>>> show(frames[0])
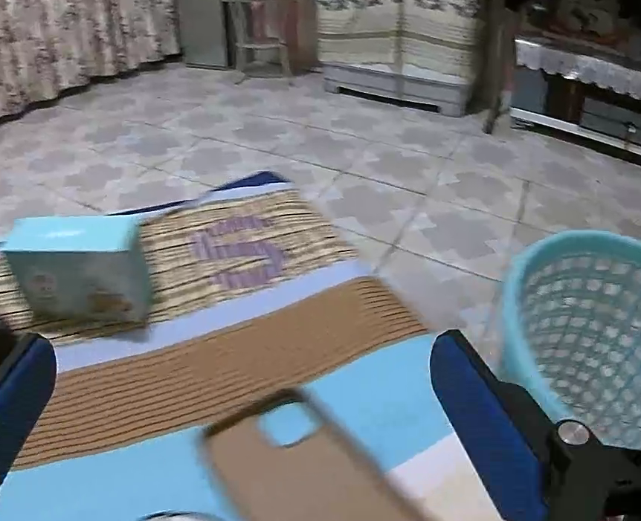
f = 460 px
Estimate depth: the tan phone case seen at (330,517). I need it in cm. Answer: Approx. 21.6 cm
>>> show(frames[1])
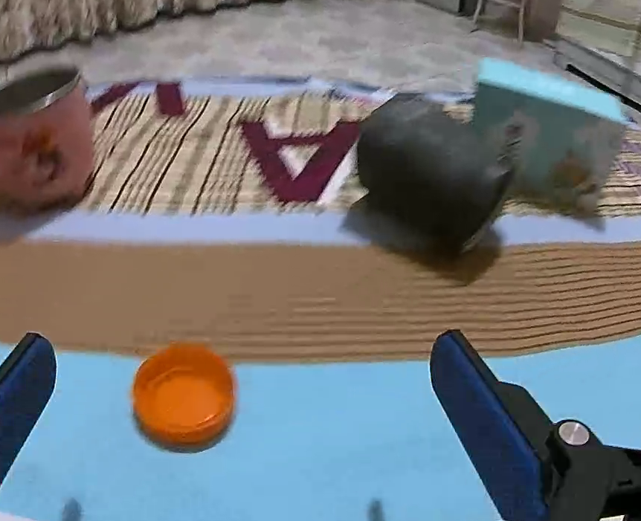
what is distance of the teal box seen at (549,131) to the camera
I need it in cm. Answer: Approx. 26.0 cm
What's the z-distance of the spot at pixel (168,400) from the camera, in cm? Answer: Approx. 16.5 cm
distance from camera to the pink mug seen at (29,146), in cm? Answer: Approx. 20.4 cm
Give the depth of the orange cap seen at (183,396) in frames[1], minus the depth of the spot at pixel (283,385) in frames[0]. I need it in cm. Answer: -12.1 cm
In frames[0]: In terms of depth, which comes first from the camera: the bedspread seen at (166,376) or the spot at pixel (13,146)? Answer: The bedspread seen at (166,376)
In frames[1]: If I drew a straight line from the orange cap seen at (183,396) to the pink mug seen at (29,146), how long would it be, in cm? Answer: Approx. 15.7 cm
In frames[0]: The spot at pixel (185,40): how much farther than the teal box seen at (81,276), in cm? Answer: Approx. 232.7 cm
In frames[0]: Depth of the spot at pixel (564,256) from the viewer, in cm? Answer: Approx. 39.0 cm
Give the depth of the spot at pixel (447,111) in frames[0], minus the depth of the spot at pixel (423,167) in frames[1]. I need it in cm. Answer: 177.1 cm
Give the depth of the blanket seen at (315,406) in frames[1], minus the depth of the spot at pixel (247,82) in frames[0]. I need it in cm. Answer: -219.9 cm
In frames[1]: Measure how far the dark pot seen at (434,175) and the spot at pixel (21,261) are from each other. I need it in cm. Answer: Approx. 22.0 cm
